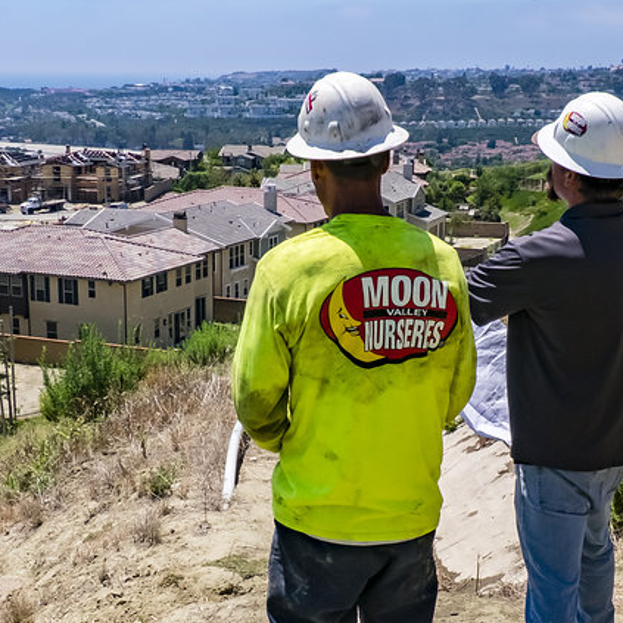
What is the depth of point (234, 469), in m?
3.73
